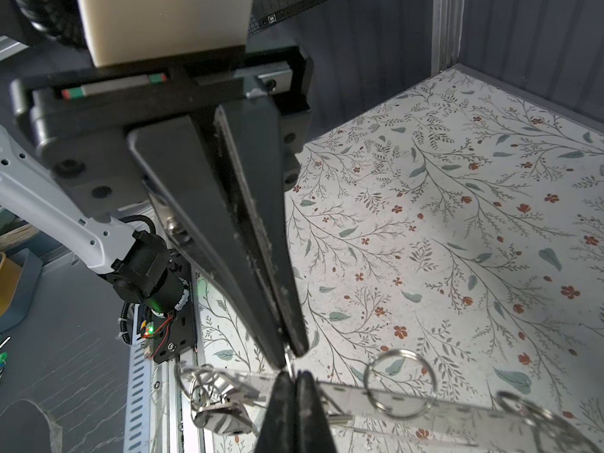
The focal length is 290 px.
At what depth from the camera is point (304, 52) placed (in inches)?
4.59

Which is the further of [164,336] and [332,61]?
[332,61]

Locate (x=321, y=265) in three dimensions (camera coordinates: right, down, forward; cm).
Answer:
(3.0, 5.9, 47.8)

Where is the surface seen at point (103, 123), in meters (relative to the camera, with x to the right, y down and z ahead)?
(-0.057, -0.028, 0.082)

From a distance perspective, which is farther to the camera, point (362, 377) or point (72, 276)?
point (72, 276)

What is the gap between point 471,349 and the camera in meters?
0.348

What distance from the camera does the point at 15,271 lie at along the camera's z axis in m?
0.637

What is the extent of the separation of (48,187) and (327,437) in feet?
1.380

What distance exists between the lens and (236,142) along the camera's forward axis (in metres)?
0.092

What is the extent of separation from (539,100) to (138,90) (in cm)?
70.8

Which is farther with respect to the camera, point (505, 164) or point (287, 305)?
point (505, 164)

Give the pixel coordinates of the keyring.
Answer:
[431, 384]

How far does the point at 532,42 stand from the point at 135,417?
903 mm

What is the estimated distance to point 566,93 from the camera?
0.542 metres

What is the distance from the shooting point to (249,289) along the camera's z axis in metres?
0.088

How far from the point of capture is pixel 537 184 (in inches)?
17.77

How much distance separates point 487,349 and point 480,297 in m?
0.061

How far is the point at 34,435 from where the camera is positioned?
0.440 m
